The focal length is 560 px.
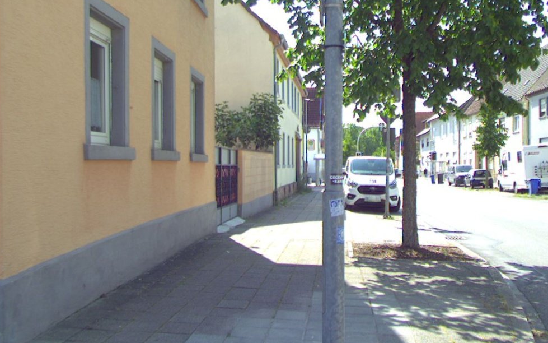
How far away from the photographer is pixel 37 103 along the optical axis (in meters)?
4.59

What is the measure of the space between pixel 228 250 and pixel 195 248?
712mm

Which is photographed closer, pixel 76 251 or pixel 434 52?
pixel 76 251

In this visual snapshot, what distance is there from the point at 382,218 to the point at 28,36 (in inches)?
523

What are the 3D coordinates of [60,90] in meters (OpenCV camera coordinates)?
(-1.91, -0.70, 5.00)

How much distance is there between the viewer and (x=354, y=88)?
27.8ft

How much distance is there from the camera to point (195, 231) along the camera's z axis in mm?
10089

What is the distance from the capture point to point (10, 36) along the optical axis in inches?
163

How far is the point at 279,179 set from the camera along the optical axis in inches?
954

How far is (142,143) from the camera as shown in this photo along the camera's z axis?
7.23 meters

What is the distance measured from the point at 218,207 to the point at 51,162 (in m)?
7.50

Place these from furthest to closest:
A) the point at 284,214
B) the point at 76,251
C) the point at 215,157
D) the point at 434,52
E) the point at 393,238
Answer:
the point at 284,214
the point at 215,157
the point at 393,238
the point at 434,52
the point at 76,251

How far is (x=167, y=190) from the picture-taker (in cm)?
841

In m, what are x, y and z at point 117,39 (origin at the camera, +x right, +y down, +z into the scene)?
(-1.87, -1.52, 6.63)

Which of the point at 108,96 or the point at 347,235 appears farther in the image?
the point at 347,235

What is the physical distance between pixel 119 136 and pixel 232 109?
51.0ft

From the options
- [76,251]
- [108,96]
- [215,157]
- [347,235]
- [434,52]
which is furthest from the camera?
[215,157]

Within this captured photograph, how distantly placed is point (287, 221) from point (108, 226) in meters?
8.93

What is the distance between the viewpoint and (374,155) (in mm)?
20829

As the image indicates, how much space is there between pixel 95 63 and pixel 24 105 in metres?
2.45

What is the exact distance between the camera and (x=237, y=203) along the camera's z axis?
603 inches

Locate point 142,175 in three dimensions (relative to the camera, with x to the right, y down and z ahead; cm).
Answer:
(-171, 5, 723)

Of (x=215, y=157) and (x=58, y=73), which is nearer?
(x=58, y=73)
